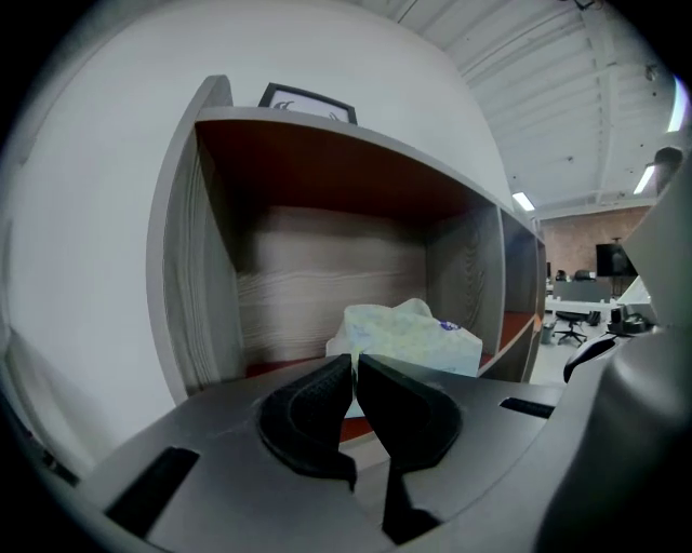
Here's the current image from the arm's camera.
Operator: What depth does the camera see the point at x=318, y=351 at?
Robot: about 8.2 inches
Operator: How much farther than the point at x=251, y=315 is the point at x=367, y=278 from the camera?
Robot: about 2.4 inches
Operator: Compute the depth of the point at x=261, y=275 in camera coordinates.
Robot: about 7.1 inches
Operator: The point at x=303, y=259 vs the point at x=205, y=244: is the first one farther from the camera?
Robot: yes
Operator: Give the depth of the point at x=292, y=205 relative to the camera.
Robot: about 7.6 inches
